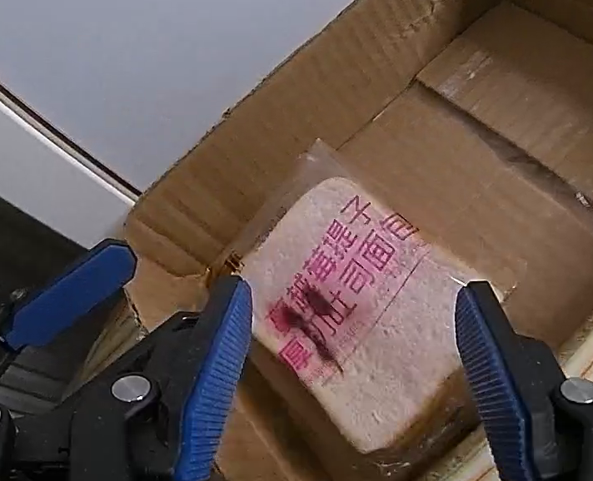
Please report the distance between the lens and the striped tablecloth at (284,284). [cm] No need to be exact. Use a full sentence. The camera can't see the striped tablecloth from here.
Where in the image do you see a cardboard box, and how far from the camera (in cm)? (553,102), 22 cm
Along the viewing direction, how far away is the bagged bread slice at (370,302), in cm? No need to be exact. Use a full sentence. The bagged bread slice at (370,302) has a depth from the camera of 19 cm.
